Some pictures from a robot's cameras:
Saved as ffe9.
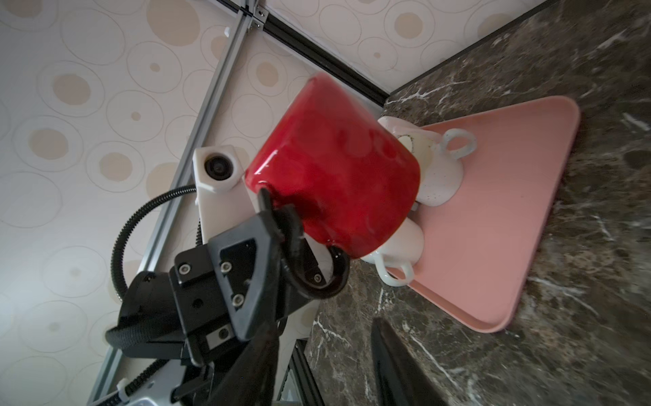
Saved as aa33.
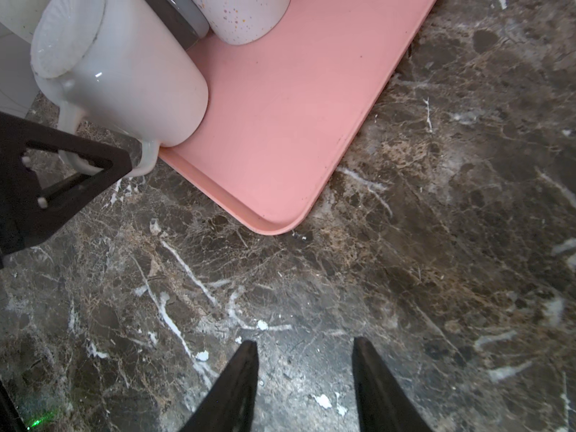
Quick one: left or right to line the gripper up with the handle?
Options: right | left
left

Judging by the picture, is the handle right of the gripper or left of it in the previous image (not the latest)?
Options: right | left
right

